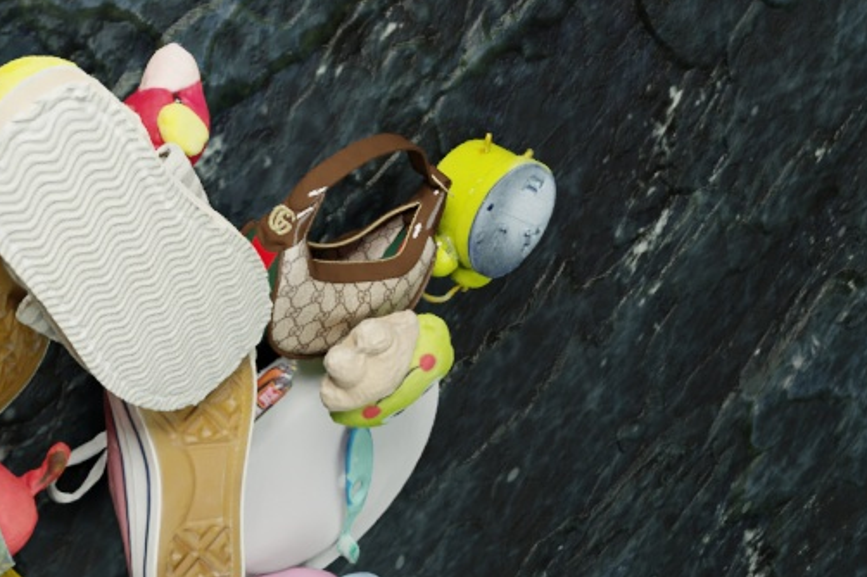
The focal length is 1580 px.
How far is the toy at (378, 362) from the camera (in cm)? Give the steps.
Edge pixels: (326, 408), (442, 320)
Physical size ≈ 9.0 cm
Size in pixels = sqrt((442 - 326)^2 + (408 - 320)^2) = 146 px
Distance = focal length * physical size / size in pixels = 1580 * 9.0 / 146 = 97.4 cm
